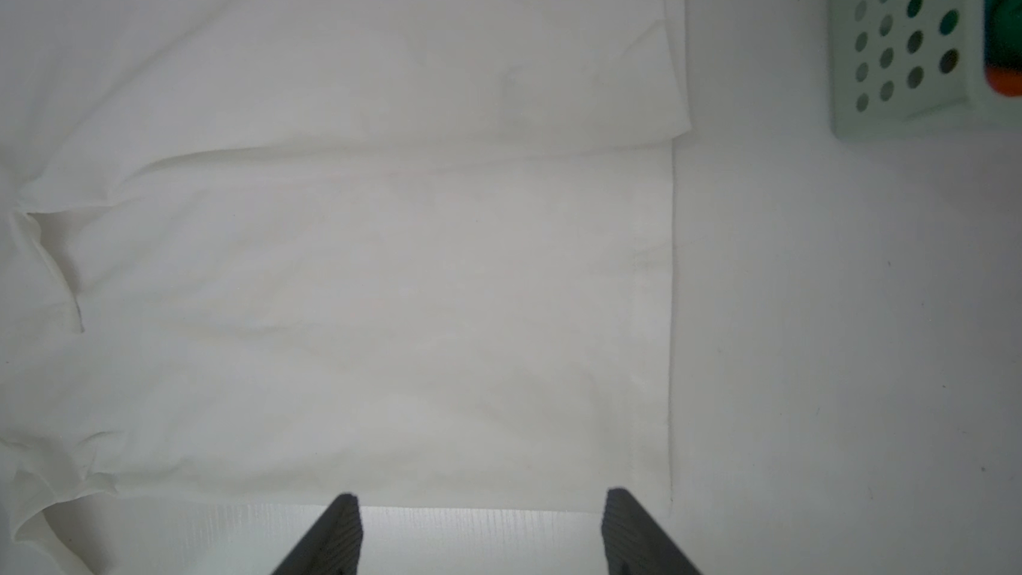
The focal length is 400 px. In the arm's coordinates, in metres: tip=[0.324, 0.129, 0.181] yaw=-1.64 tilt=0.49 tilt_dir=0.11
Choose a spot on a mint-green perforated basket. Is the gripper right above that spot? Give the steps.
Mint-green perforated basket: at (898, 57)
Going straight down, the gripper lands at: (505, 375)
Gap right in the image ≈ 0.187 m
Gap up in the image ≈ 0.156 m
Image right, in the arm's axes = (cos(yaw), sin(yaw)) = (cos(-1.64), sin(-1.64)) = (-0.069, -0.998)
Image up, in the arm's axes = (-sin(yaw), cos(yaw)) = (0.998, -0.069)
Move = gap right × image right + gap up × image up = 0.187 × (-0.069, -0.998) + 0.156 × (0.998, -0.069) = (0.143, -0.197) m
Goal = tip + move = (0.324, 0.129) + (0.143, -0.197) = (0.467, -0.068) m
Distance to move = √(0.143² + (-0.197)²) = 0.243 m
Lined up (within 0.02 m)? 0.243 ≥ 0.02, so no
